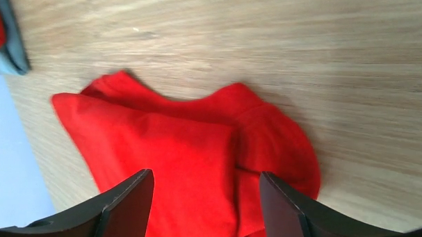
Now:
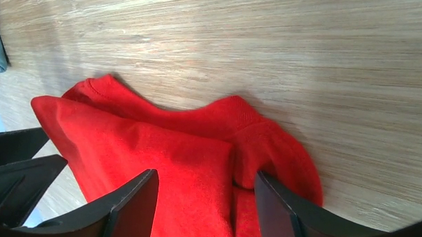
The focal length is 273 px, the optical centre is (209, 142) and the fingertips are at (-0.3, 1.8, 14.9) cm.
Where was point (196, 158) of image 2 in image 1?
[201, 143]
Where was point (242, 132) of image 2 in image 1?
[244, 116]
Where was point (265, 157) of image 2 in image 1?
[265, 139]
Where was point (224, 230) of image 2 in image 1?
[228, 211]
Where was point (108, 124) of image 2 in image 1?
[120, 116]
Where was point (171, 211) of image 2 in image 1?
[178, 195]
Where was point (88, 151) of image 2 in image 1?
[102, 141]
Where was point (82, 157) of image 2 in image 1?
[96, 147]
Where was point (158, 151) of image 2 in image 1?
[166, 139]
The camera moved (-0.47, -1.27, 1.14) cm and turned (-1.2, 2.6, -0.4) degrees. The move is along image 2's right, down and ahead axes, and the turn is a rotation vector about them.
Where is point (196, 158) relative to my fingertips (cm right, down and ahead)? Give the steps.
In image 1: (201, 143)
Lens distortion: small
With the camera's turn undone = (201, 143) rotated by (1.2, -2.6, 0.4) degrees = (189, 137)
Parallax in y = 137 − 158 = -21 px
Pixels from centre = 137 − 142 = -5 px
Depth = (focal length × move down − pixels from centre × move ahead) ÷ parallax = (273 × (-1.27) − (-5) × 1.14) ÷ (-21) = (-346.71 − (-5.7)) ÷ (-21) = -341.01 ÷ (-21) = 16.2 cm
Right of the camera = (x − centre x) × depth ÷ focal length = (196 − 209) × 16.2 ÷ 273 = -0.8 cm
Down from the camera = (y − centre y) × depth ÷ focal length = (158 − 142) × 16.2 ÷ 273 = 0.9 cm
Offset = (right, down, depth) − fingertips = (-0.8, 0.9, 16.2) − (-0.3, 1.8, 14.9) = (-0.5, -0.9, 1.3) cm
If I closed now, would that point be between the fingertips? maybe
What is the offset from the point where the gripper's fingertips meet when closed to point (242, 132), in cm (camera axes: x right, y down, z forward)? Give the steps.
In image 1: (244, 116)
Lens distortion: small
With the camera's turn undone = (244, 116) rotated by (1.2, -2.6, 0.4) degrees = (232, 111)
Parallax in y = 111 − 132 = -21 px
Pixels from centre = 111 − 142 = -31 px
Depth = (focal length × move down − pixels from centre × move ahead) ÷ parallax = (273 × (-1.27) − (-31) × 1.14) ÷ (-21) = (-346.71 − (-35.34)) ÷ (-21) = -311.37 ÷ (-21) = 14.8 cm
Right of the camera = (x − centre x) × depth ÷ focal length = (242 − 209) × 14.8 ÷ 273 = 1.8 cm
Down from the camera = (y − centre y) × depth ÷ focal length = (132 − 142) × 14.8 ÷ 273 = -0.5 cm
Offset = (right, down, depth) − fingertips = (1.8, -0.5, 14.8) − (-0.3, 1.8, 14.9) = (2.1, -2.3, -0.1) cm
If I closed now, would that point be between the fingertips? no
